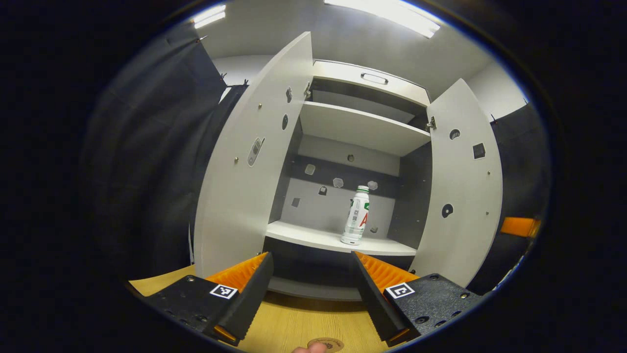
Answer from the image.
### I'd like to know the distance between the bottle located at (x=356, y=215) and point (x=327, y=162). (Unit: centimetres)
roughly 33.7 cm

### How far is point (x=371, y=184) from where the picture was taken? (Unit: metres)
roughly 0.673 m

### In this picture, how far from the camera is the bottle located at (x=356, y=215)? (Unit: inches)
roughly 17.0 in

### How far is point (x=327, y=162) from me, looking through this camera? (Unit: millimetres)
roughly 692 mm

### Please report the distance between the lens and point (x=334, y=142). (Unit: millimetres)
roughly 701 mm

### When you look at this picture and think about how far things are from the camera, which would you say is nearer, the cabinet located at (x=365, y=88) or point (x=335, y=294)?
point (x=335, y=294)

